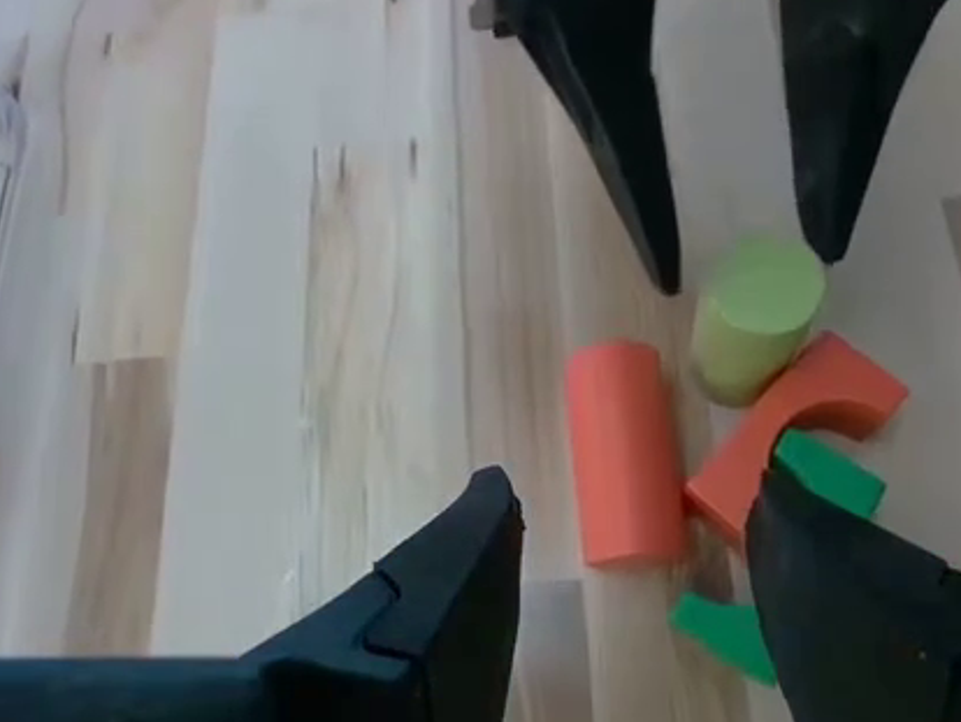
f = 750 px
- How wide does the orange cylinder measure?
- roughly 3.0 cm
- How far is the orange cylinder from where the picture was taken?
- roughly 20.9 cm
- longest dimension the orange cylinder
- roughly 6.2 cm
